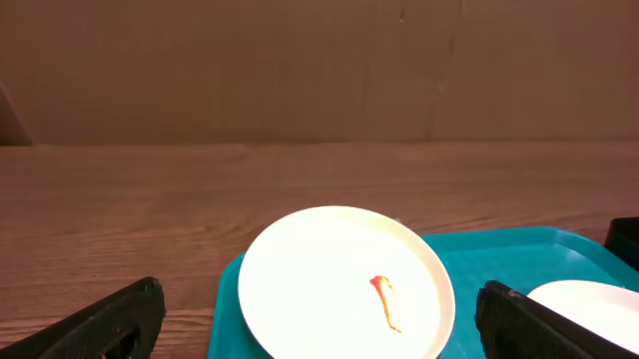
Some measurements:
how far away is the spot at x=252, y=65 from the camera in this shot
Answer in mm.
Looks like 533 millimeters.

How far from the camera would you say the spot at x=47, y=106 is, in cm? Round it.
54 centimeters or so.

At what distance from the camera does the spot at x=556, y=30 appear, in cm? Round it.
It's about 56 centimeters away.

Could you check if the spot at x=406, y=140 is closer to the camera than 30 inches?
yes

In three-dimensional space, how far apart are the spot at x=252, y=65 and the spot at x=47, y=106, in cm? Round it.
It's about 35 centimeters.

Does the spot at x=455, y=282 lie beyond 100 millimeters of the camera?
yes

